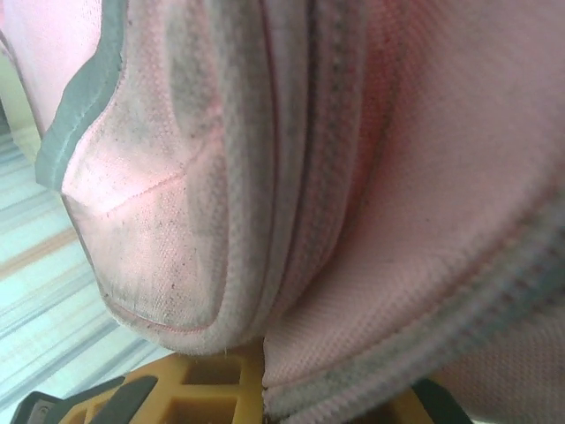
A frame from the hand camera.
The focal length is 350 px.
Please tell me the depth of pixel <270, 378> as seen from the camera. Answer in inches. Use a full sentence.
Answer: The camera is separated from pixel <270, 378> by 2.4 in.
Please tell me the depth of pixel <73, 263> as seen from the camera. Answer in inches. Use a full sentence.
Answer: The camera is separated from pixel <73, 263> by 30.3 in.
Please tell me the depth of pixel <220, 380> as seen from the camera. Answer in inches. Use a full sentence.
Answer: The camera is separated from pixel <220, 380> by 2.8 in.
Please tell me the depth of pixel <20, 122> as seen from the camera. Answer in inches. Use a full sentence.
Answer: The camera is separated from pixel <20, 122> by 24.2 in.
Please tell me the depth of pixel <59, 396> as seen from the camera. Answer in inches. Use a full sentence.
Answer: The camera is separated from pixel <59, 396> by 27.0 in.
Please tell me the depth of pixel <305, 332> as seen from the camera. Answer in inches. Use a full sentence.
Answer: The camera is separated from pixel <305, 332> by 2.5 in.
